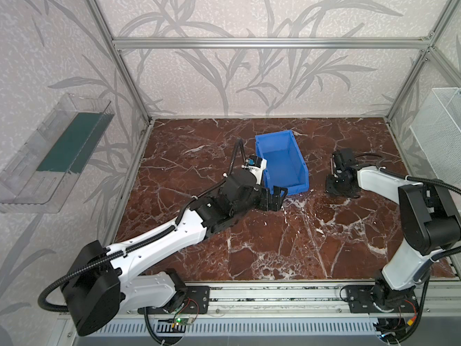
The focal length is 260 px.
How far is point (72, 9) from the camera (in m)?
0.783
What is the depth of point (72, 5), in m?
0.783
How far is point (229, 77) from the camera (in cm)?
111.3
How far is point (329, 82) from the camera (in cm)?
113.9
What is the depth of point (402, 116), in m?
1.193
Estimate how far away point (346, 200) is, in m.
0.961
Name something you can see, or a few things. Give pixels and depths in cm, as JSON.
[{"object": "aluminium frame horizontal bar", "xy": [406, 43], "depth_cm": 95.6}, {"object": "green circuit board", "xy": [184, 321], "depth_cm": 71.3}]
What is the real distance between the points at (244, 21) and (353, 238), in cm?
85.6
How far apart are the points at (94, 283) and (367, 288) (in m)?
0.723
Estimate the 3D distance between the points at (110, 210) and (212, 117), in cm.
57.9
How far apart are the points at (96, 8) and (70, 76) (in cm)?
25.0
